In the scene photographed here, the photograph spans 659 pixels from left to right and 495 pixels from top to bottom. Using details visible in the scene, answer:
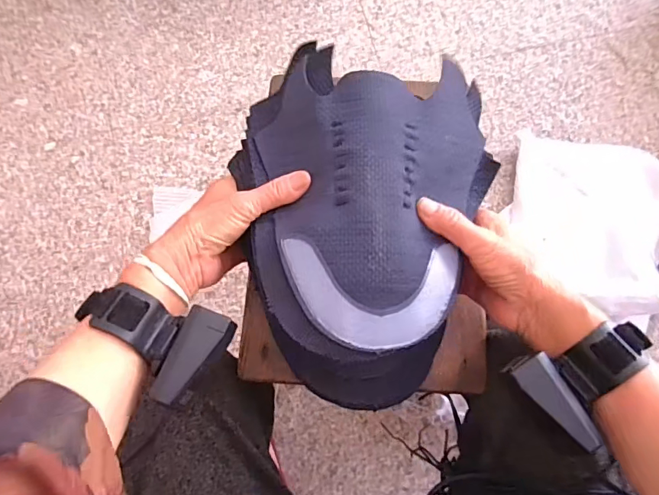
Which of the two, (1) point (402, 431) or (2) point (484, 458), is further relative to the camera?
(1) point (402, 431)

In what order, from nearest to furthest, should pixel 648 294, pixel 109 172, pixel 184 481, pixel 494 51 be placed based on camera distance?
pixel 184 481 < pixel 648 294 < pixel 109 172 < pixel 494 51

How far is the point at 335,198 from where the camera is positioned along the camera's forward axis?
34.6cm

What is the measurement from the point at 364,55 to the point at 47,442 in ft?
3.111

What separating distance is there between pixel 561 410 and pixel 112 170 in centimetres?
88.7

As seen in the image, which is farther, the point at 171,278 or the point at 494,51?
the point at 494,51

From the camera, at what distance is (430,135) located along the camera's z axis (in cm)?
37.0

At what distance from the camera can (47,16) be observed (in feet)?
3.300

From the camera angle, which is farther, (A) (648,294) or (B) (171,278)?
(A) (648,294)

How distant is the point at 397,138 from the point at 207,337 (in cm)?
20.9

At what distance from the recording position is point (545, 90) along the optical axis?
975 millimetres

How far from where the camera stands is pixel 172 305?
1.084ft

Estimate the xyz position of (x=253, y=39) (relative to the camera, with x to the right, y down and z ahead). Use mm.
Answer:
(-169, -462, 1008)

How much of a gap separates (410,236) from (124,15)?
38.93 inches

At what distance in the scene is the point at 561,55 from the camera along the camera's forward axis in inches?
39.26

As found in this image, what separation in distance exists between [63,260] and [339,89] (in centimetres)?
71.9

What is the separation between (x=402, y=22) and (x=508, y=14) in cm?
24.2

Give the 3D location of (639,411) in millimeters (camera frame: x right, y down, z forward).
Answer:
(201, 106, 293)

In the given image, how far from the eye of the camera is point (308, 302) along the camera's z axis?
328mm

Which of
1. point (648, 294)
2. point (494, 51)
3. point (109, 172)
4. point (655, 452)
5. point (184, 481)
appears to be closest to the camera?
point (655, 452)

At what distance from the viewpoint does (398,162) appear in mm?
355

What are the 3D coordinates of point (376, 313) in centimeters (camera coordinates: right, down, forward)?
(3.4, 4.8, 32.9)

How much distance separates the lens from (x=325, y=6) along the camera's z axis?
3.401 feet
